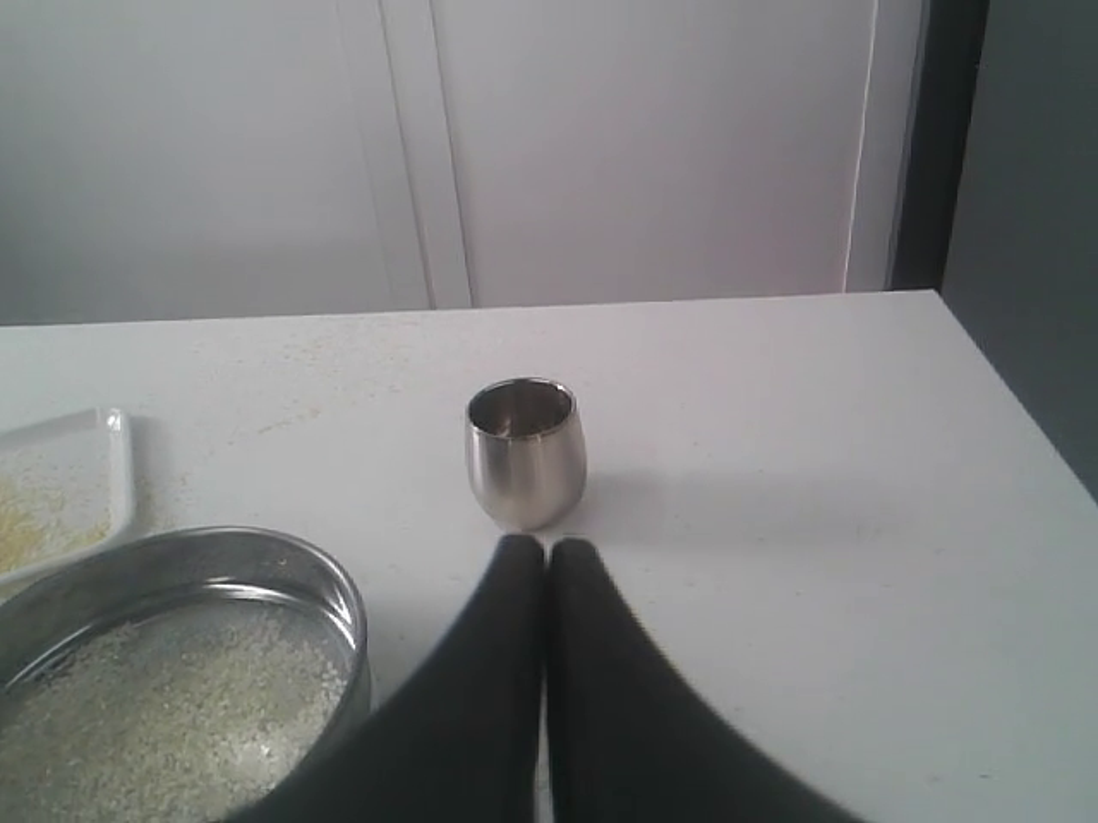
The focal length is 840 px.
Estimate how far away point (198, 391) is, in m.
0.72
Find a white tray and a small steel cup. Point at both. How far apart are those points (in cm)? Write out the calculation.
White tray: at (66, 467), depth ≈ 63.3 cm
Small steel cup: at (551, 450), depth ≈ 49.2 cm
Gap in the image plane ≈ 36.0 cm
Depth gap = 63.3 - 49.2 = 14.1 cm
Total distance = √(gap in the image plane² + depth gap²) = √(36.0² + 14.1²) = 38.7 cm
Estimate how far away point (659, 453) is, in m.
0.58
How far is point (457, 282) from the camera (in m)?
1.24
